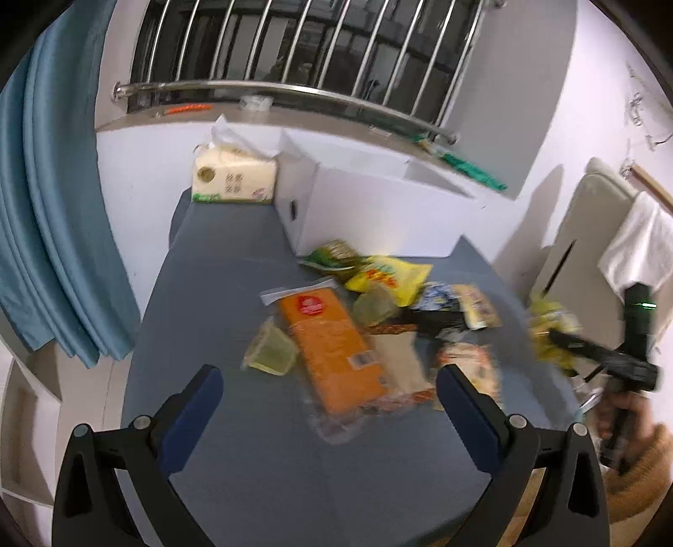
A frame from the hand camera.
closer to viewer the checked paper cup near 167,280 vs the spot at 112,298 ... Not in the image.
long orange packet (x, y) ... 332,344
the grey-blue table near 219,269 distance to camera ... 10.4 inches.
pixel of the small pale green packet ... 271,351
white box pixel ... 378,210
